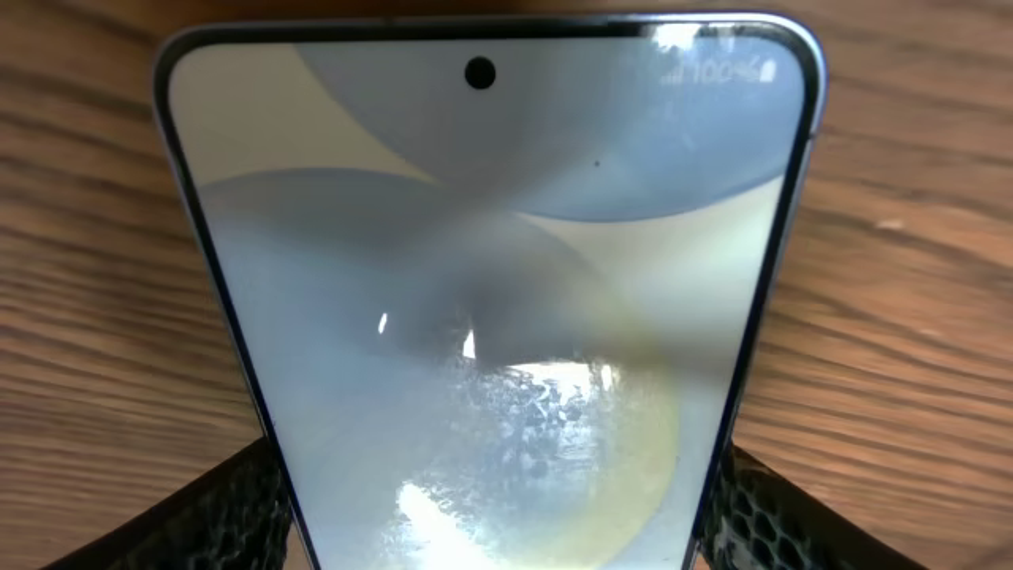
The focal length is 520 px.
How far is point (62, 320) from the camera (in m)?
0.083
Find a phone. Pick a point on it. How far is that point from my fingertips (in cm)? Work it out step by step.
Where the fingertips would meet: pixel (502, 468), depth ≈ 9.5 cm
Phone: pixel (491, 192), depth ≈ 6.1 cm
Forward = object depth − fingertip depth = 6.1 − 9.5 = -3.4 cm
Right of the fingertips ≈ -0.1 cm
Down from the fingertips ≈ -4.5 cm
Straight-line distance = √(forward² + right² + down²) = √((-3.4)² + (-0.1)² + (-4.5)²) = 5.6 cm
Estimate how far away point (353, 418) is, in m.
0.078
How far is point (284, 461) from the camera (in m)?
0.086
